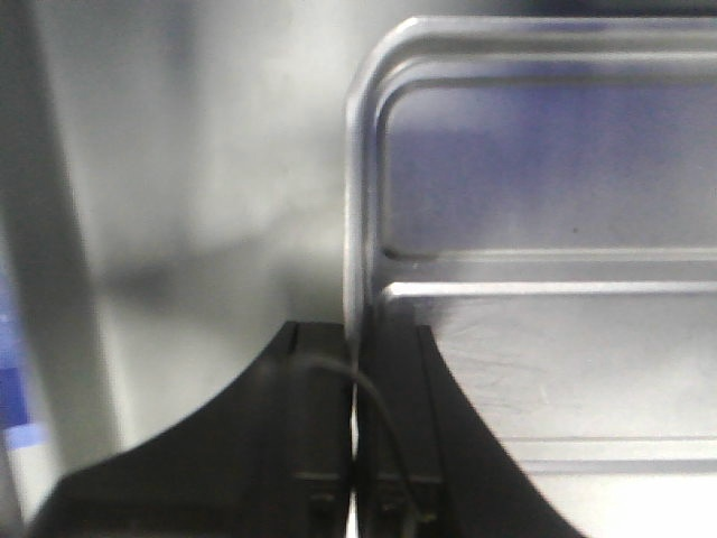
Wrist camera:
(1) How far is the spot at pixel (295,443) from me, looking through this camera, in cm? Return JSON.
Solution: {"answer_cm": 8}
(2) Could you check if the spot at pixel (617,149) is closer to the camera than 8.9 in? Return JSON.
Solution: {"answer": true}
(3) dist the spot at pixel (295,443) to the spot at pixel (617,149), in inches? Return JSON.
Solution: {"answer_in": 4}
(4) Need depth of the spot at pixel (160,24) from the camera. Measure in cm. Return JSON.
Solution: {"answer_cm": 12}
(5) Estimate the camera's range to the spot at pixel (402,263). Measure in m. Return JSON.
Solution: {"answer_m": 0.13}
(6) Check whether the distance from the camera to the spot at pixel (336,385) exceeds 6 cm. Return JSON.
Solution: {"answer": true}
